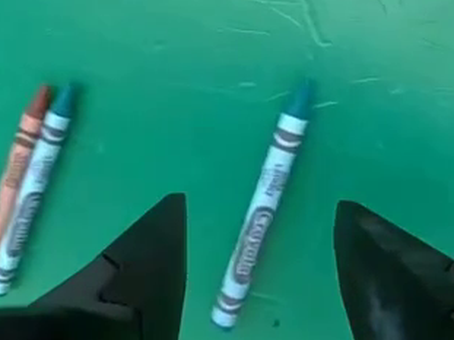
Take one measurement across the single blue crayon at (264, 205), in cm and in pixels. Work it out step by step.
Real size: about 8.9 cm
Edges: (222, 328), (308, 79)
Size in the image = sqrt((308 - 222)^2 + (328 - 79)^2) = 263 px
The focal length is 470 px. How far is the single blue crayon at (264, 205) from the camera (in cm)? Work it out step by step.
Depth = focal length * real size / size in the image = 470 * 8.9 / 263 = 15.9 cm
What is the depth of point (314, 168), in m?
0.152
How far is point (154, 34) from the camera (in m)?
0.161
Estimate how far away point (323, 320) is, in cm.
15.7
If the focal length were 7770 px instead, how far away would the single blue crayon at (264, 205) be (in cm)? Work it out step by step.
Depth = focal length * real size / size in the image = 7770 * 8.9 / 263 = 262.9 cm
